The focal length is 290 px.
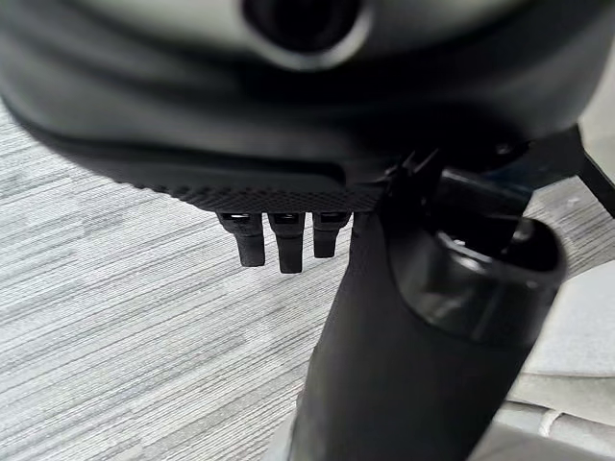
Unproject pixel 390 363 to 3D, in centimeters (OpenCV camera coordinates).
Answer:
(1.7, 3.1, 7.3)

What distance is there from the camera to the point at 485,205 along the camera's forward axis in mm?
64

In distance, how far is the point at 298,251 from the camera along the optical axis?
0.15 meters

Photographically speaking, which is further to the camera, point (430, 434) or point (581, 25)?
point (430, 434)

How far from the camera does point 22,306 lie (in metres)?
0.52

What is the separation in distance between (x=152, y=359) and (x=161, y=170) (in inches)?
22.47

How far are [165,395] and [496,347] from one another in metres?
0.59

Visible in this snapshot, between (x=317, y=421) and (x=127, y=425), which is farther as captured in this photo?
(x=127, y=425)

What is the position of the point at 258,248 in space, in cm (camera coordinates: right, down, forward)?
(-3.3, 0.3, 14.9)

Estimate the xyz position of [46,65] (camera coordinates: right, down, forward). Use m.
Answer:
(-0.042, -0.027, 0.044)

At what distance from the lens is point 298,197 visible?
7.7 cm

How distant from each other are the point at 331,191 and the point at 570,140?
2.01 inches

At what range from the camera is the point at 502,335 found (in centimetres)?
6.0

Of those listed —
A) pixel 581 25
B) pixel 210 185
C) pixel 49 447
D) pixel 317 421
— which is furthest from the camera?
pixel 49 447

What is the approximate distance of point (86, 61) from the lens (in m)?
0.04

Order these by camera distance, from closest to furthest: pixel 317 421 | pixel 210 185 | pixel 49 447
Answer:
pixel 210 185, pixel 317 421, pixel 49 447

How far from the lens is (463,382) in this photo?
6.7 centimetres

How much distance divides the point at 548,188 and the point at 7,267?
111.0 cm

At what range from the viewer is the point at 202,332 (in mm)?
535

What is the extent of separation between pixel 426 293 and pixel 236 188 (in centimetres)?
5.0

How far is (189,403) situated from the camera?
0.50 m

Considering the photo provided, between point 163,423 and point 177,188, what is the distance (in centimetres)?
57.7

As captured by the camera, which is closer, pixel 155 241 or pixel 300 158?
pixel 300 158
